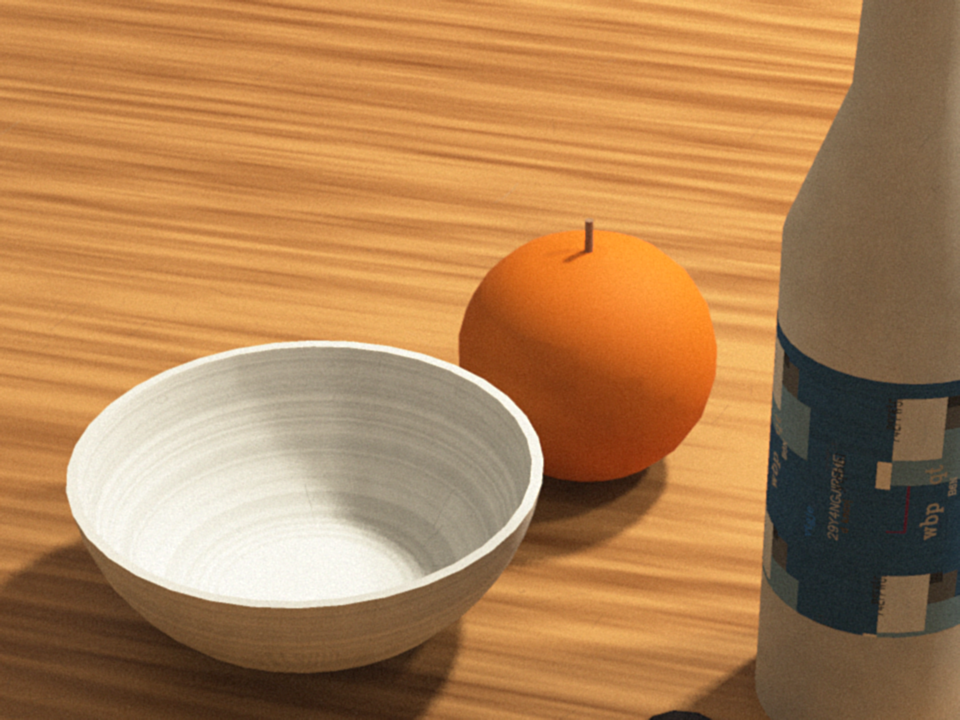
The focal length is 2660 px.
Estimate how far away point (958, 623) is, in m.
0.67
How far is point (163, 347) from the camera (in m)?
0.86
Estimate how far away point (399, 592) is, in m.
0.67
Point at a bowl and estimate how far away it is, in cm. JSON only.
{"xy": [306, 500], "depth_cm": 77.3}
